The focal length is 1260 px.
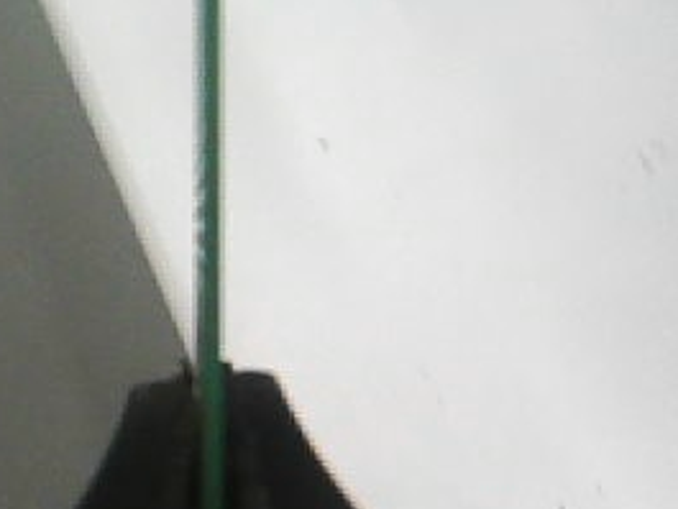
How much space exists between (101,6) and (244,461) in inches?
12.64

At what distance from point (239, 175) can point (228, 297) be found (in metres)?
0.037

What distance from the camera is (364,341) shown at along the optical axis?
321 millimetres

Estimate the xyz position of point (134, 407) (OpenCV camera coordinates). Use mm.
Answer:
(-17, 13, 106)

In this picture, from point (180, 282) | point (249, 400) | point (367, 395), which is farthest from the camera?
point (180, 282)

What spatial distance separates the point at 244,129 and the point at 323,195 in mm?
35

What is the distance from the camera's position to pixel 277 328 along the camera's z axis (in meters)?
0.330

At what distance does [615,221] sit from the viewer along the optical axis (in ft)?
1.024

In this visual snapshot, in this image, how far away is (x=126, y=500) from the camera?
9.1 cm

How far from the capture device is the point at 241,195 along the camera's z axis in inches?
13.78

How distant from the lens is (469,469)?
301 millimetres

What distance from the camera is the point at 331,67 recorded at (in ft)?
1.170

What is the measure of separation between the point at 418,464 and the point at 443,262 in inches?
1.99

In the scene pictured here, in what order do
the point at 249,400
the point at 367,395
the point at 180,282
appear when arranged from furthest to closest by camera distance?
1. the point at 180,282
2. the point at 367,395
3. the point at 249,400

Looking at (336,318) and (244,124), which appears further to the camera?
(244,124)

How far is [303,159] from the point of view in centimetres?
34.8

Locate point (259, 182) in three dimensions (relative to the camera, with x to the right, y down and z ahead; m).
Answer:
(-0.022, -0.020, 0.350)

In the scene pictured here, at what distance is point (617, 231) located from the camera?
1.021 feet

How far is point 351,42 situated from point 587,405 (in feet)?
0.400

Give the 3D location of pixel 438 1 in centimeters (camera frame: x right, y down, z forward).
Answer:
(2.8, -7.1, 35.3)

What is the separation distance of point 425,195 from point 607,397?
6.9cm

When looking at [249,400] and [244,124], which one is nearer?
[249,400]
